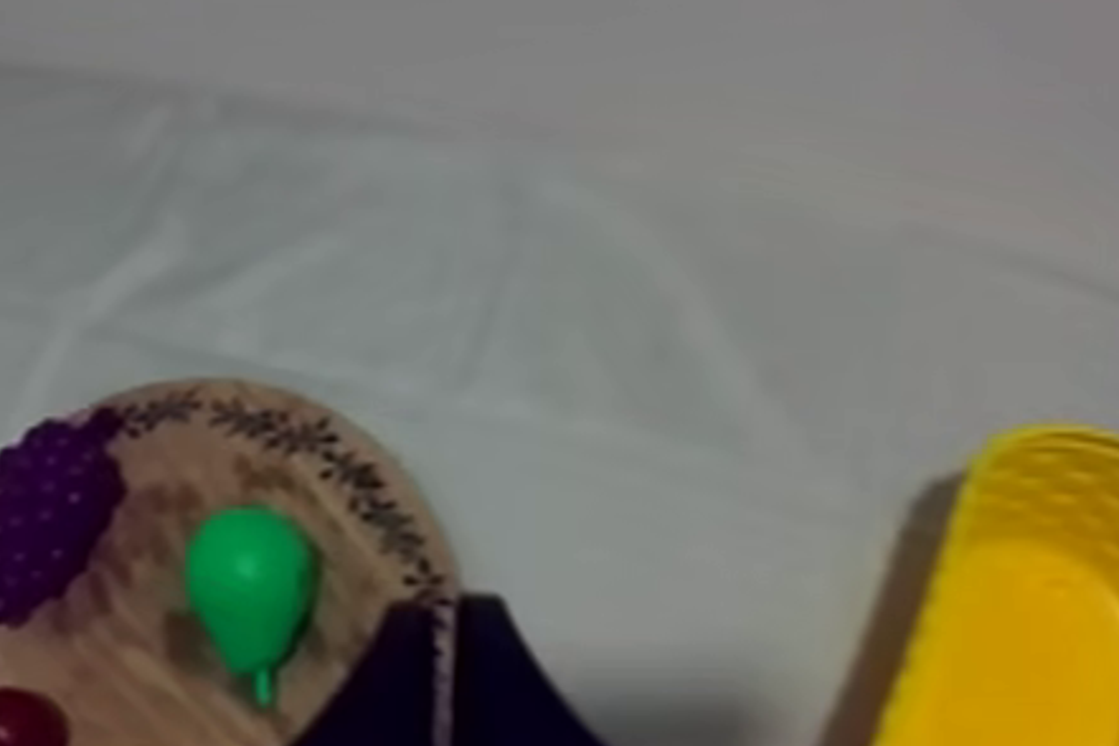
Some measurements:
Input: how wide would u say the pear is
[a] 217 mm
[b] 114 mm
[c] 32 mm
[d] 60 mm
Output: d
